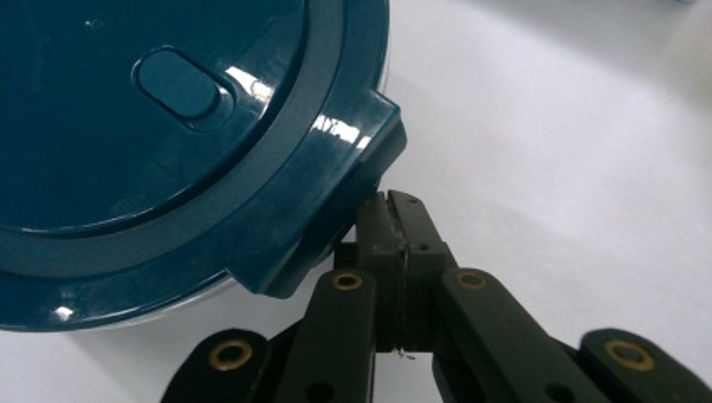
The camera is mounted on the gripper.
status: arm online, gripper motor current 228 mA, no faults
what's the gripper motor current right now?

the gripper motor current is 228 mA.

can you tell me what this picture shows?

a dark gripper with its jaws closed is right next to a round blue container lid on a white surface.

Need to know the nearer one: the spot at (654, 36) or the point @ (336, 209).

The point @ (336, 209).

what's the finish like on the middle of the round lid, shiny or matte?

smooth and shiny

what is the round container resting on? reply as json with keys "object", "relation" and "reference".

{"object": "round container", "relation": "on", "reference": "white surface"}

